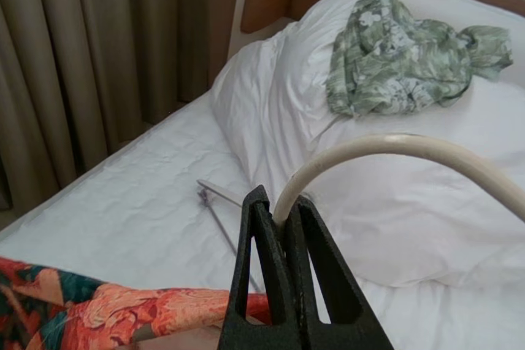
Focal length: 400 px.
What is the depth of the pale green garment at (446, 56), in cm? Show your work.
True size ≈ 41.9 cm
Edges: (331, 56), (511, 56)
Apparent size = 511 - 331 = 180 px
Depth = focal length · true size / apparent size = 400 · 41.9 / 180 = 93.1 cm
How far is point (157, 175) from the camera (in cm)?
111.1
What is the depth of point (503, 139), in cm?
90.1
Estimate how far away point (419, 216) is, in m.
0.891
